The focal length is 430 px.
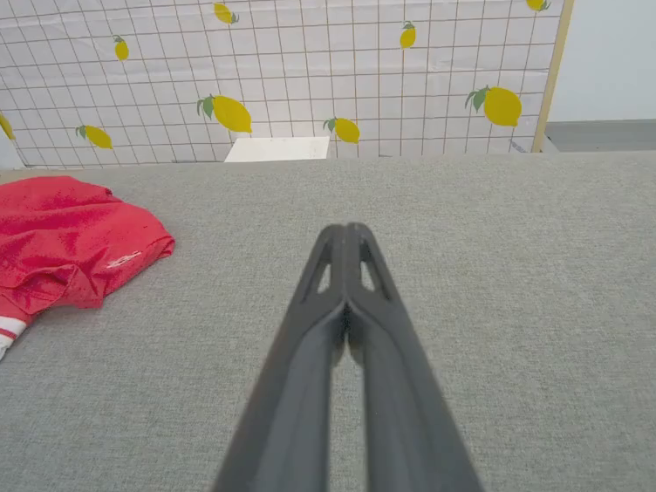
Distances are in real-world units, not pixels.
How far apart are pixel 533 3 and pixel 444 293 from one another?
72.1cm

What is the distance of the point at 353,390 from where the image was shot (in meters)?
0.237

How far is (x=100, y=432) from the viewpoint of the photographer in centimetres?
23.1

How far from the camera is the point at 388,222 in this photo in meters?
0.340

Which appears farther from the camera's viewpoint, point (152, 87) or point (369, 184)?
point (152, 87)

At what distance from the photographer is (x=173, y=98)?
2.952 ft

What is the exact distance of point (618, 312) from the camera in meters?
0.259

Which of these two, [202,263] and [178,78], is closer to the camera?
[202,263]

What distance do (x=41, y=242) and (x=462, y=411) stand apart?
29.3cm

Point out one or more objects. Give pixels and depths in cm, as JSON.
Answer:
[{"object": "garment", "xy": [7, 248], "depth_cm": 28.6}, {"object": "lemon-print screen", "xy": [296, 39], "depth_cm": 80.1}]

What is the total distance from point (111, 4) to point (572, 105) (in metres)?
1.083

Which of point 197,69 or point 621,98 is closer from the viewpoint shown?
point 197,69

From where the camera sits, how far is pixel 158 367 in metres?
0.256

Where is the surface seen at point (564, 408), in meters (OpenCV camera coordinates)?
(0.120, 0.082, 0.220)

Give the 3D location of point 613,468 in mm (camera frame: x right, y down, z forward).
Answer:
(131, 103, 199)

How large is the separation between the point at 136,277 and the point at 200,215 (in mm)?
82

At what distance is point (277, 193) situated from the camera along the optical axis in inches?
15.43

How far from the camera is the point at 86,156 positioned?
1015 millimetres
